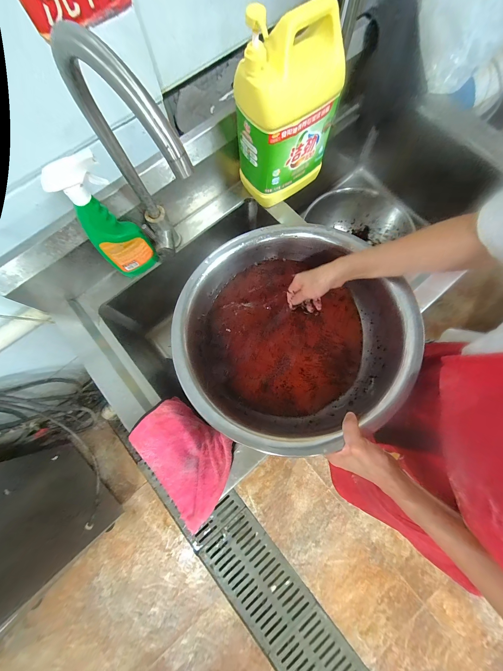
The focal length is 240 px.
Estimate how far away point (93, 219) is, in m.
0.450
